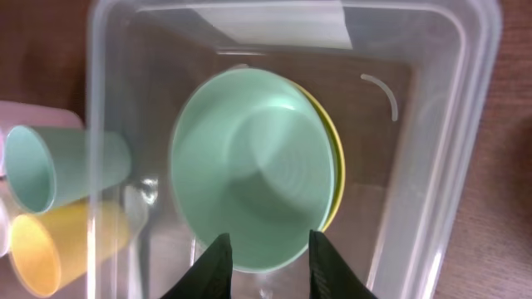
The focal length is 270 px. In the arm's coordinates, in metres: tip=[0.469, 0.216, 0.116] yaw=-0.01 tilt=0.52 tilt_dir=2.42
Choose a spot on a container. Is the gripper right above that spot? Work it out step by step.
Container: at (420, 44)
Going straight down, the gripper lands at: (326, 182)
Gap right in the image: about 0.056 m
Gap up in the image: about 0.095 m
Image right, in the arm's axes = (cos(yaw), sin(yaw)) = (cos(-0.01), sin(-0.01)) = (1.000, -0.010)
Image up, in the arm's axes = (-sin(yaw), cos(yaw)) = (0.010, 1.000)
Move = gap right * image right + gap up * image up = 0.056 * (1.000, -0.010) + 0.095 * (0.010, 1.000) = (0.057, 0.094) m
Target = tip + move = (0.469, 0.216) + (0.057, 0.094) = (0.526, 0.310) m
Distance to move = sqrt(0.057^2 + 0.094^2) = 0.110 m
Lined up (within 0.02 m)? 0.110 >= 0.02, so no
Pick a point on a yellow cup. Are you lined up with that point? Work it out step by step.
Yellow cup: at (48, 235)
Going straight down, the gripper lands at: (326, 182)
Gap right in the image: about -0.221 m
Gap up in the image: about -0.054 m
Image right, in the arm's axes = (cos(yaw), sin(yaw)) = (cos(-0.01), sin(-0.01)) = (1.000, -0.010)
Image up, in the arm's axes = (-sin(yaw), cos(yaw)) = (0.010, 1.000)
Move = gap right * image right + gap up * image up = -0.221 * (1.000, -0.010) + (-0.054) * (0.010, 1.000) = (-0.222, -0.052) m
Target = tip + move = (0.469, 0.216) + (-0.222, -0.052) = (0.247, 0.164) m
Distance to move = sqrt((-0.222)^2 + (-0.052)^2) = 0.228 m
Lined up (within 0.02 m)? 0.228 >= 0.02, so no
